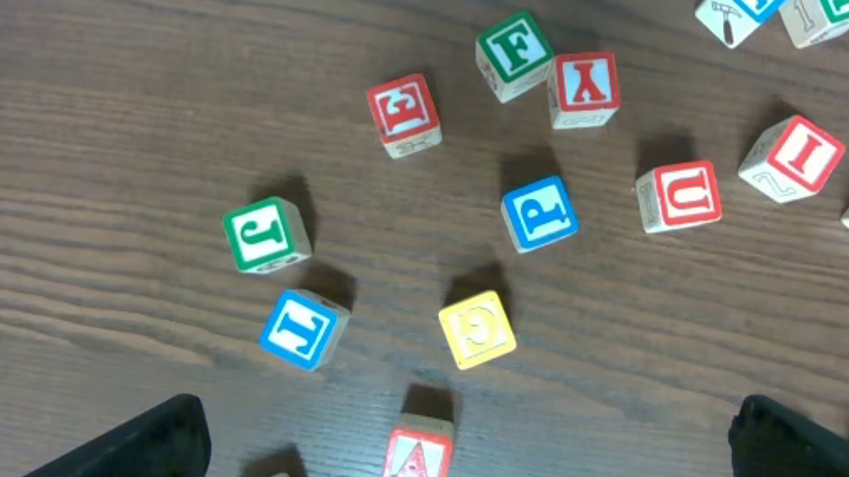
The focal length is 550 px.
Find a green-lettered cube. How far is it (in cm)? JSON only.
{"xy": [265, 225], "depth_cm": 26.6}
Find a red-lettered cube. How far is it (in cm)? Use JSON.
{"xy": [399, 99], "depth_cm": 27.2}
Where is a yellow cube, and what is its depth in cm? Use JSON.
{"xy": [473, 318], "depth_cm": 26.2}
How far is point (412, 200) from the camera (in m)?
0.298
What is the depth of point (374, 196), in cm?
29.8
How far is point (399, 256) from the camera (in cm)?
29.5
